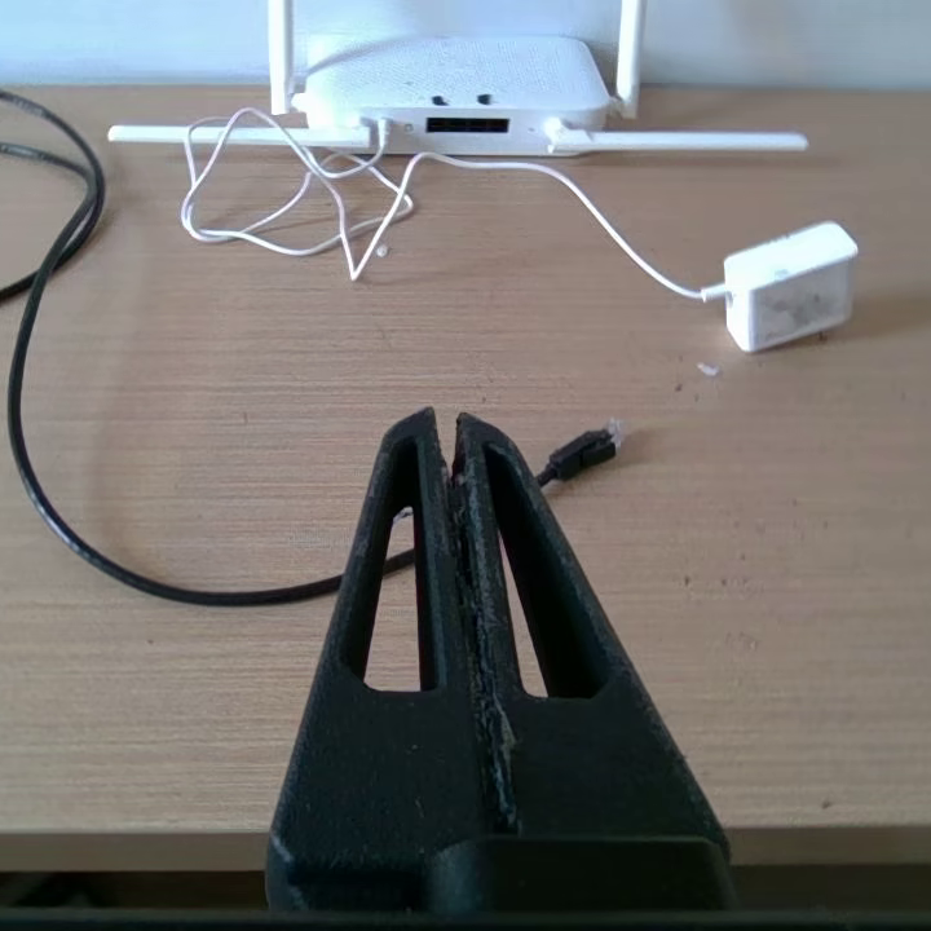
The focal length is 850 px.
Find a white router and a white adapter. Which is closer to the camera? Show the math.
White router: at (455, 91), depth ≈ 57.6 cm
White adapter: at (790, 286), depth ≈ 41.2 cm
Comparison: 41.2 < 57.6
Answer: white adapter
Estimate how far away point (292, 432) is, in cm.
40.1
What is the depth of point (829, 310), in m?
0.43
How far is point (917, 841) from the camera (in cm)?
28.8
